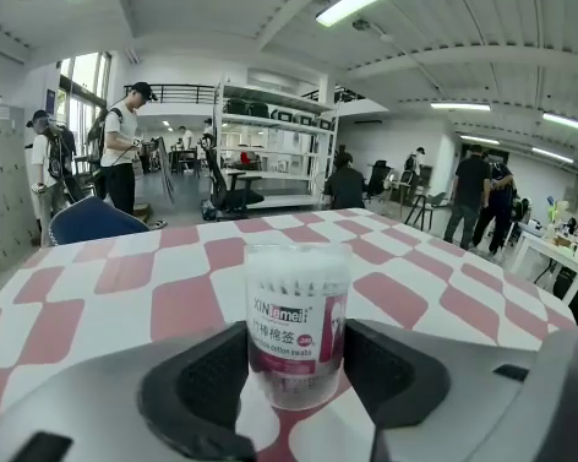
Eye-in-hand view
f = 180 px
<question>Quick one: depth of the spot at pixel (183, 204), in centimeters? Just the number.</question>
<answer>328.3</answer>
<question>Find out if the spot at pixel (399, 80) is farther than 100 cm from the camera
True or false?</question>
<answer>true</answer>
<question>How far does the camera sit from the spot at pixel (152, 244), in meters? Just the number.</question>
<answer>0.259</answer>
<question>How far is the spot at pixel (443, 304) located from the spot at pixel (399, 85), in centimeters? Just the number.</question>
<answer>499.3</answer>
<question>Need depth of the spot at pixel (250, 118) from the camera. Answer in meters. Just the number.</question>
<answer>2.334</answer>
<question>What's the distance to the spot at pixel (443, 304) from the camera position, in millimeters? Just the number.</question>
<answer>172</answer>
